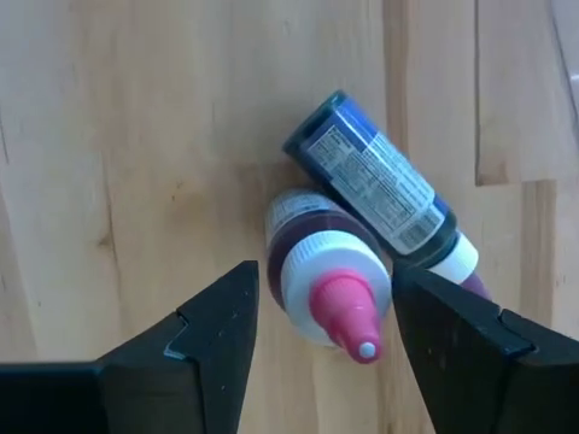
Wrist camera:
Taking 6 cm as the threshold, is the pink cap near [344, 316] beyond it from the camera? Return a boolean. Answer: true
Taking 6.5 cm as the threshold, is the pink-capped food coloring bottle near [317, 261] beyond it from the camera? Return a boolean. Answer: true
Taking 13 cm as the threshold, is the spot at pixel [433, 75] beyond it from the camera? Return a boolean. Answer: true
